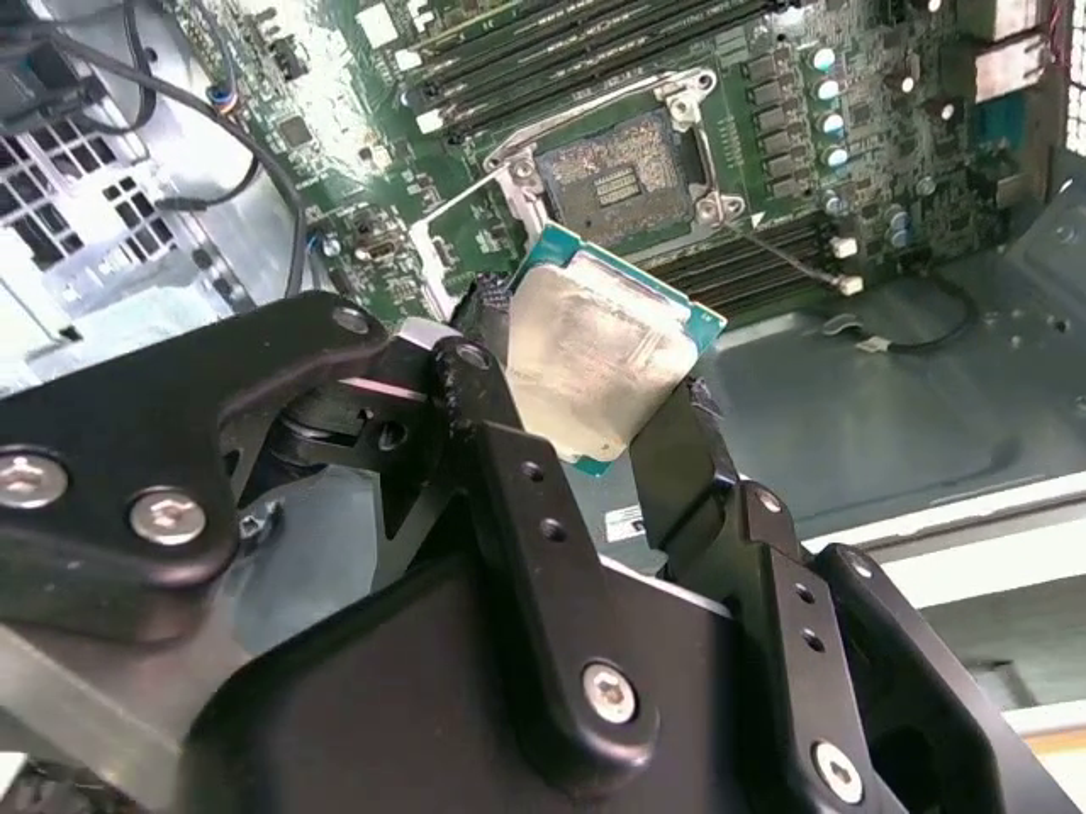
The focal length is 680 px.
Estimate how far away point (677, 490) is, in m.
0.133
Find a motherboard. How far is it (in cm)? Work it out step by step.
Location: (744, 144)
Edge pixels: (282, 161), (1022, 161)
Apparent size = 1022 − 282 = 740 px
Real size ≈ 31.5 cm
Distance = focal length × real size ÷ apparent size = 680 × 31.5 ÷ 740 = 28.9 cm
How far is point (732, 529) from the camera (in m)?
0.111
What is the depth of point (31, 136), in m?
0.260
